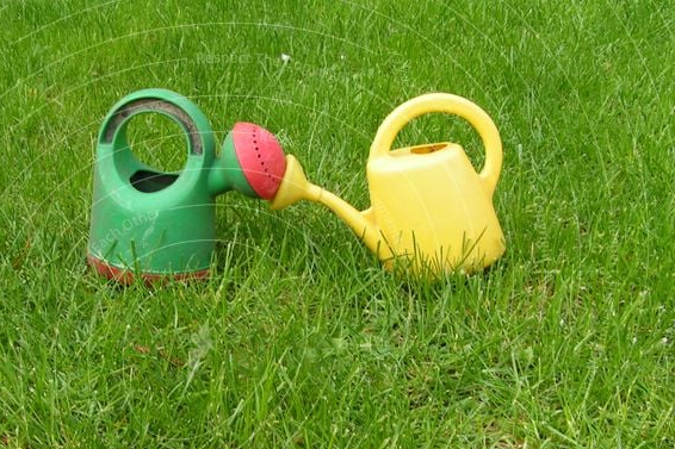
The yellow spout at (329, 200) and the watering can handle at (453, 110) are 0.6 feet apart.
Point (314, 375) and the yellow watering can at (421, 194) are 0.9 feet apart.
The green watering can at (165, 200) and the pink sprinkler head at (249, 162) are 0.4 feet apart.
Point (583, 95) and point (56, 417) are 3.5 feet apart.
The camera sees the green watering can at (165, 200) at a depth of 5.4 feet.
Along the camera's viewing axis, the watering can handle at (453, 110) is 5.5 feet out.
